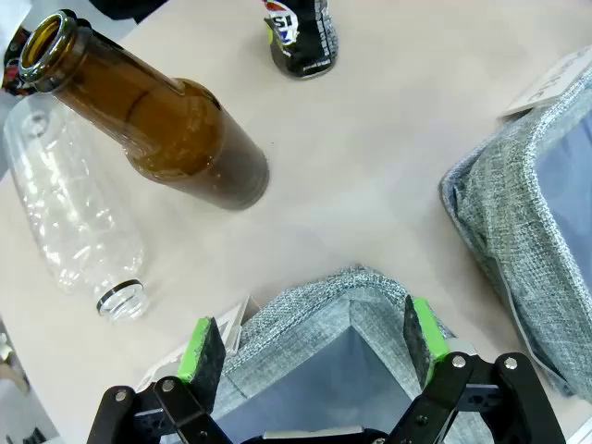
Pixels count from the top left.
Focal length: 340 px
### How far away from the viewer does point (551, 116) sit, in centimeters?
That's 11.9 centimeters.

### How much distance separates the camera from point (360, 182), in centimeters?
Somewhere near 24.2 centimeters.

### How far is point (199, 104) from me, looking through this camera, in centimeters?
That's 14.1 centimeters.

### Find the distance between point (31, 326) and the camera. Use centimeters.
It's about 28.2 centimeters away.

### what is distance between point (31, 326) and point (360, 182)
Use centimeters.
Around 37.7 centimeters, point to point.

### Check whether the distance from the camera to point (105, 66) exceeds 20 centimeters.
no

